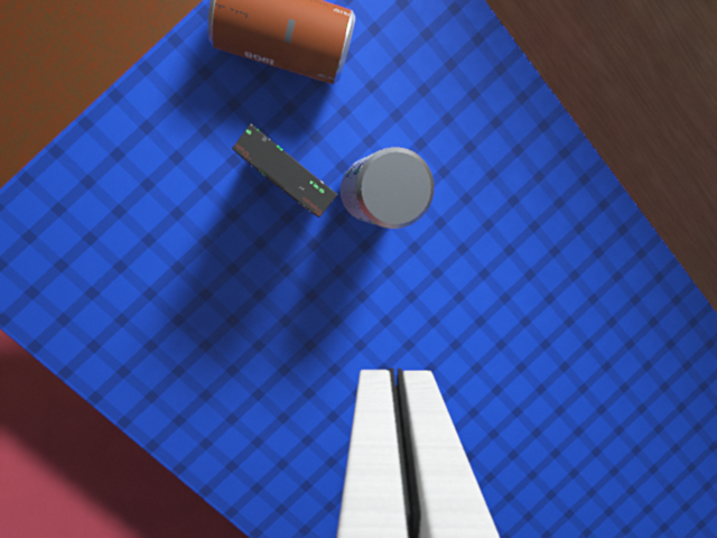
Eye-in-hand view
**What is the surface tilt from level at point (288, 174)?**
Around 0 deg

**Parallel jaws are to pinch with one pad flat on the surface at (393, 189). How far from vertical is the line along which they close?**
Around 0 deg

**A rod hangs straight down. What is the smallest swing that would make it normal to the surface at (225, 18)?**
Around 27 deg

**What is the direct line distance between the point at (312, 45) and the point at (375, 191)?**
Around 14.7 cm

